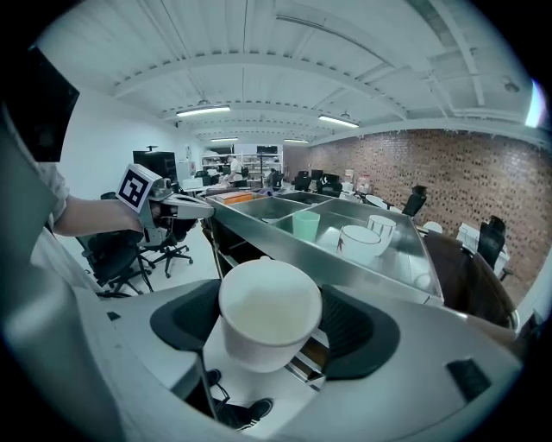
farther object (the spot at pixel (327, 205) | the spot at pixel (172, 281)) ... the spot at pixel (172, 281)
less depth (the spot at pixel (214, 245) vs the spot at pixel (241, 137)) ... the spot at pixel (214, 245)
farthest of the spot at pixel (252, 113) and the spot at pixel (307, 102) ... the spot at pixel (252, 113)
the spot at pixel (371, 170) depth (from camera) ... 10.2 feet
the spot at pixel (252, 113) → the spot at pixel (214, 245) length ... 13.9 feet
